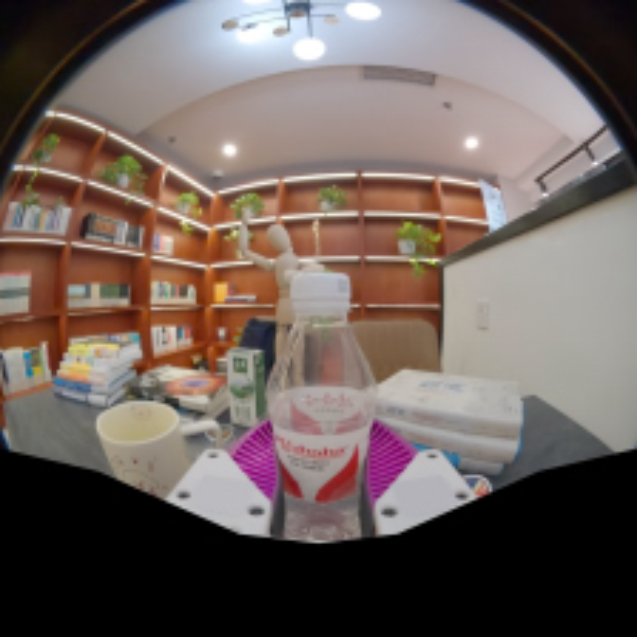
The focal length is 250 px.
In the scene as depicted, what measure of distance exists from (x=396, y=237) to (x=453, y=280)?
1.404 m

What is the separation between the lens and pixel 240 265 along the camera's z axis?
252.7 cm

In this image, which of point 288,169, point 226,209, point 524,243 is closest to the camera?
point 524,243

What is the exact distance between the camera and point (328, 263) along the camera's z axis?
2.389 meters

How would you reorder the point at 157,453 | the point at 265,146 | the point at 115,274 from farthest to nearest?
the point at 265,146
the point at 115,274
the point at 157,453

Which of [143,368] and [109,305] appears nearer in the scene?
[109,305]

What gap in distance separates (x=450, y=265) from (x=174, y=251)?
2357mm

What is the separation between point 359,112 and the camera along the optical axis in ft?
4.638

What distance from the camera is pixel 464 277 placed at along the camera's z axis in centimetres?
89.7

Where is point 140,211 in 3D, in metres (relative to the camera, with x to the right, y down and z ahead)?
(-1.559, -0.923, 1.590)

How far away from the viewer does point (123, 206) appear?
1392 millimetres

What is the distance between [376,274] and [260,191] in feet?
5.107

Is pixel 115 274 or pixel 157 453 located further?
pixel 115 274

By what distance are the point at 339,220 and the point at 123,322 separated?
2.211 meters

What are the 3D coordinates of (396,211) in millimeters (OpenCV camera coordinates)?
(742, -1015, 2157)

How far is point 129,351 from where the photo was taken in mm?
486

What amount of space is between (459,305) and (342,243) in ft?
5.250

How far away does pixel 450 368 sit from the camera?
1.067 m

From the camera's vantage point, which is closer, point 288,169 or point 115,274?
point 115,274

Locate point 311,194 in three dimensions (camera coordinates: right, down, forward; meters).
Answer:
(-0.083, -1.289, 2.391)

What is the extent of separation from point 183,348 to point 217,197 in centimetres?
167.2

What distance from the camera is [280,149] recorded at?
1.953 m

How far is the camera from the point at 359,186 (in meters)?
2.179
